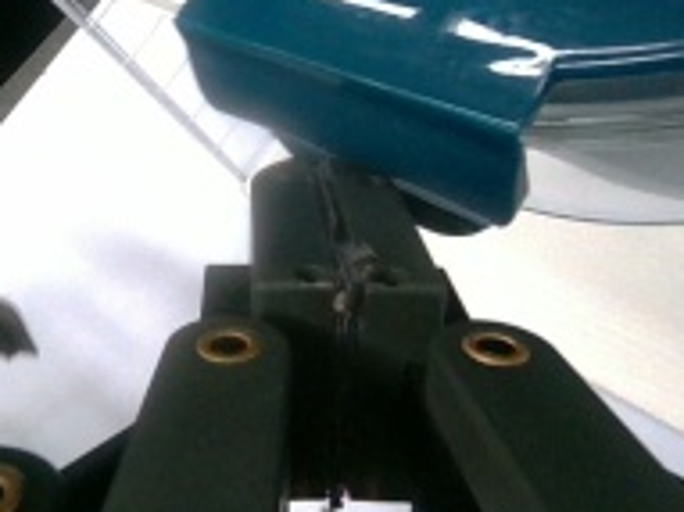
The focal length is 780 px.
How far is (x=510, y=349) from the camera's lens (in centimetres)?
7.8

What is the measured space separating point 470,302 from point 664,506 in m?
0.288

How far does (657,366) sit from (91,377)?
27.4cm

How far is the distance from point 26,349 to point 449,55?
21.3cm

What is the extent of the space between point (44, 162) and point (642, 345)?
37.5 centimetres

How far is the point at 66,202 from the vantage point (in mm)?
478

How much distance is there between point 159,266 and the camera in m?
0.429

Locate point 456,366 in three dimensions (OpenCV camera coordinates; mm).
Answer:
(10, 10, 73)

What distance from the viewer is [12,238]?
481mm

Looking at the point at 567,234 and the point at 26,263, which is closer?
the point at 567,234

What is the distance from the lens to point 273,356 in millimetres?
72

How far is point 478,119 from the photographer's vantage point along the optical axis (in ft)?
0.292

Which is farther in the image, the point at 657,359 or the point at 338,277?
the point at 657,359

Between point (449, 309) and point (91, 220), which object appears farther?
point (91, 220)

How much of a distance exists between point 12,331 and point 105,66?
31.5cm

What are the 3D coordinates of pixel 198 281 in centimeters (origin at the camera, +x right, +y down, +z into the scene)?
(-7.7, 1.3, 41.4)

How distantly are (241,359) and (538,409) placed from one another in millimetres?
26

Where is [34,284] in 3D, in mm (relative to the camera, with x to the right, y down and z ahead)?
(-188, 18, 459)

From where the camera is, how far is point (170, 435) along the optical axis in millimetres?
61

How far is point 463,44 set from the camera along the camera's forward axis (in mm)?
92

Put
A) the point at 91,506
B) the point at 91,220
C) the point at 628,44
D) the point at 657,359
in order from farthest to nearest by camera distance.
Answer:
1. the point at 91,220
2. the point at 657,359
3. the point at 628,44
4. the point at 91,506

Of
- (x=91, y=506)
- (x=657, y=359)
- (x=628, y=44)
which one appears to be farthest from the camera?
(x=657, y=359)

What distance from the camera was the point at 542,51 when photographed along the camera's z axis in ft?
0.290
